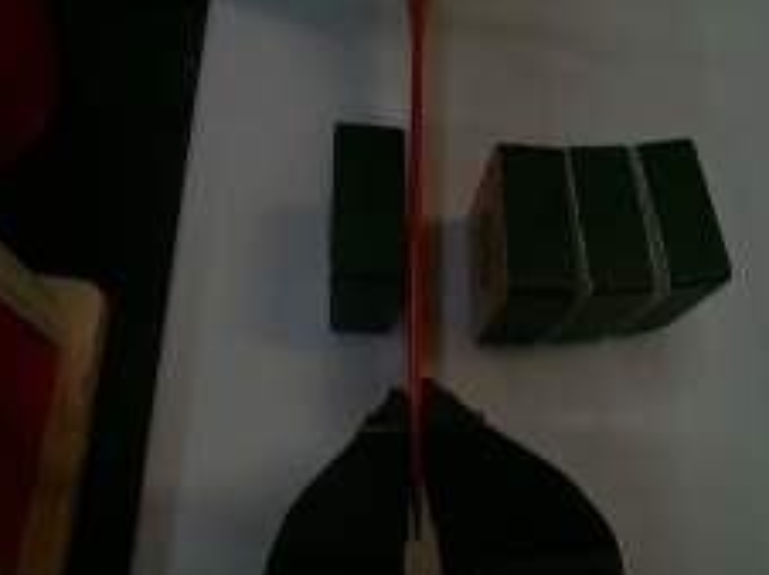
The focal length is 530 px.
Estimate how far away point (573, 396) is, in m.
0.157
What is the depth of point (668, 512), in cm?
15.3
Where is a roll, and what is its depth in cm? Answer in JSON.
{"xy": [600, 236], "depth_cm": 13.2}
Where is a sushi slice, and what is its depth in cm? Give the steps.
Pixel: (365, 222)
Edge pixels: (331, 227), (403, 227)
Span in the image = 403 - 331 = 72 px
Physical span: about 1.8 cm
Distance = focal length * physical span / span in the image = 530 * 1.8 / 72 = 13.2 cm
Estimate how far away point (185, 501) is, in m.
0.140
